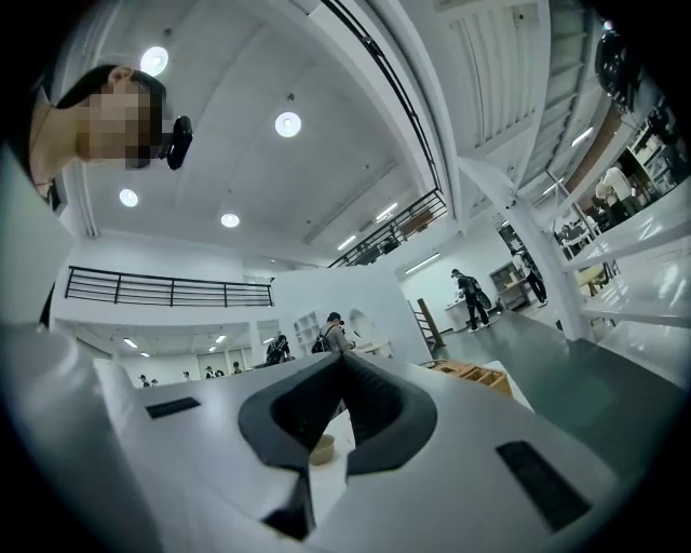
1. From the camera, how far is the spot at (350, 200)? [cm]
657.0 cm
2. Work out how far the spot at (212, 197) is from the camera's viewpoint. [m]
4.198 m
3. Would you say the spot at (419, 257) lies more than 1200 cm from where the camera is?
No
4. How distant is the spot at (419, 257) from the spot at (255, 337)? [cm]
561.7 cm
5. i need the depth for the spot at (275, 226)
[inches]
255.0 in
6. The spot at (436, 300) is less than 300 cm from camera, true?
No
